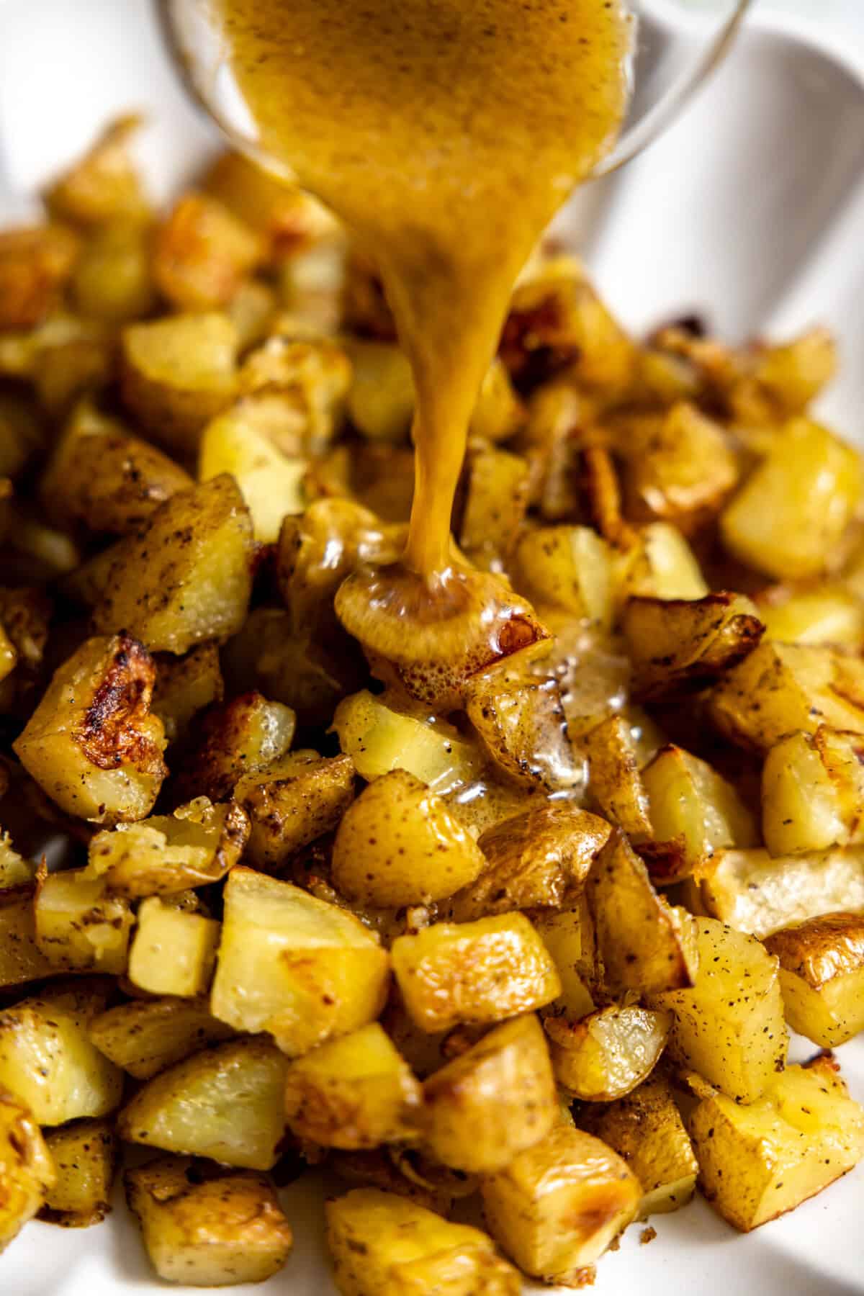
### Check whether the width of the diced potato cube at (294, 965) is under 0.01 meters. True or false?
false

### Check whether the width of the potato chunk with skin at (97, 734) is under 0.047 meters. True or false?
true

### Please determine how far apart the potato chunk with skin at (97, 734) and the diced potato cube at (294, 965) are. In m, please.
approx. 0.046 meters

